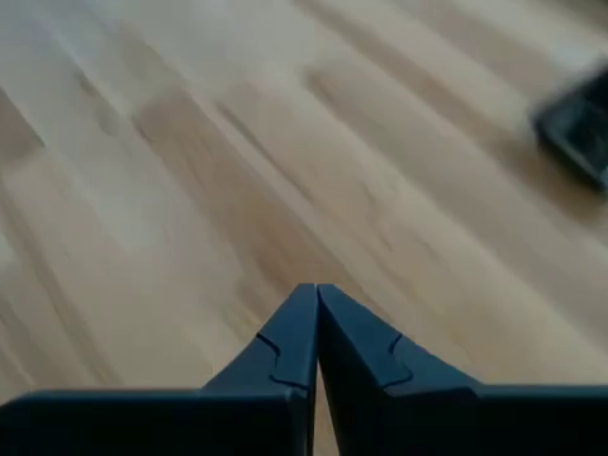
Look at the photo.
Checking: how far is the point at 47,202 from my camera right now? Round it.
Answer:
21 centimetres
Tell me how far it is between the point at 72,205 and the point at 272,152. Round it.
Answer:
11 centimetres
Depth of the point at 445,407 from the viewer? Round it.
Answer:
4 centimetres
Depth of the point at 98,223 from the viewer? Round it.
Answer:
21 centimetres
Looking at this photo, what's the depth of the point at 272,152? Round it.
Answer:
22 centimetres
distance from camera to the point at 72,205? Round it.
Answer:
21 centimetres
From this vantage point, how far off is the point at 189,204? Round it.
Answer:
21 centimetres
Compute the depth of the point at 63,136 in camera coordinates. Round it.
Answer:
23 centimetres
